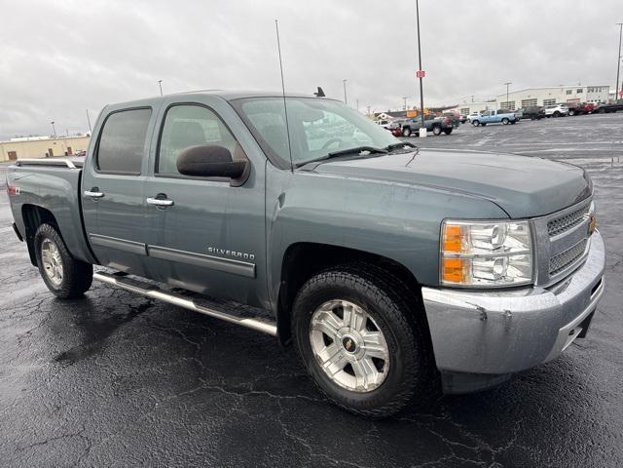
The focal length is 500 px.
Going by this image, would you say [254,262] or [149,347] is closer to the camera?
[254,262]

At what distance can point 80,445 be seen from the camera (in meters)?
2.75

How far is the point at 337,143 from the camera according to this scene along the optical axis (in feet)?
11.5

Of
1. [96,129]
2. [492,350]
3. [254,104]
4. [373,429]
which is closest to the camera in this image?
[492,350]

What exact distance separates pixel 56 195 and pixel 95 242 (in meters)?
0.74

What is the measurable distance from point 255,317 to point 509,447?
1.67 meters

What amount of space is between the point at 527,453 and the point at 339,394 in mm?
1010

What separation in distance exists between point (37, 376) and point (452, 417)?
2.88 meters

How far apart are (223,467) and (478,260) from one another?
1618mm

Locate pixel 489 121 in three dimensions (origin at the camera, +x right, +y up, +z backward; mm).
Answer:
(16990, 10752, -47438)

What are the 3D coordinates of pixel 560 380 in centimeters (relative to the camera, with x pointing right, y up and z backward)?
(156, -92, -312)

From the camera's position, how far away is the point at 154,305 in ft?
16.2

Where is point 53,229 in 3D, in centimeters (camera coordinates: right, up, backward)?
(-256, 4, -492)

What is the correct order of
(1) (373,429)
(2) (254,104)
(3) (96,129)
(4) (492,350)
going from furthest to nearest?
(3) (96,129)
(2) (254,104)
(1) (373,429)
(4) (492,350)

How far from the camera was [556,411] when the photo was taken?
281 cm

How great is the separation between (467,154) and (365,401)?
1.76 metres

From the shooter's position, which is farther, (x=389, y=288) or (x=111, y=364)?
(x=111, y=364)

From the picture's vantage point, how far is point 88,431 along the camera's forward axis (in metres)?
2.87

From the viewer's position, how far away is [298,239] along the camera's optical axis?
2.79 m

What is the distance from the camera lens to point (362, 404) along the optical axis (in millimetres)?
2766

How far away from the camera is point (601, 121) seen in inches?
1403

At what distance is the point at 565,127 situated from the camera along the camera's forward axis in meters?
31.9
